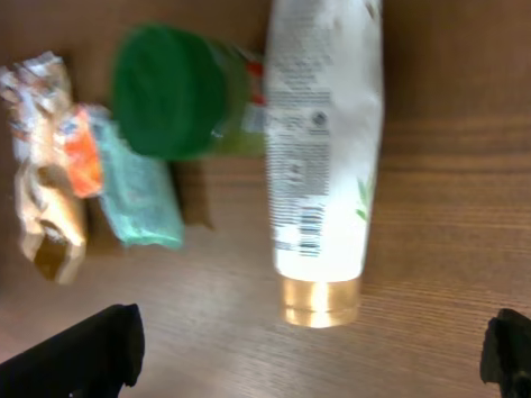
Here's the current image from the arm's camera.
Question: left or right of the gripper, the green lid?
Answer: left

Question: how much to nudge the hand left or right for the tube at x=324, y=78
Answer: right 0.8 cm

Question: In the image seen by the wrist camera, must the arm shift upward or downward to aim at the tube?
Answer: up

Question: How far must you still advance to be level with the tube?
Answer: about 12.6 cm

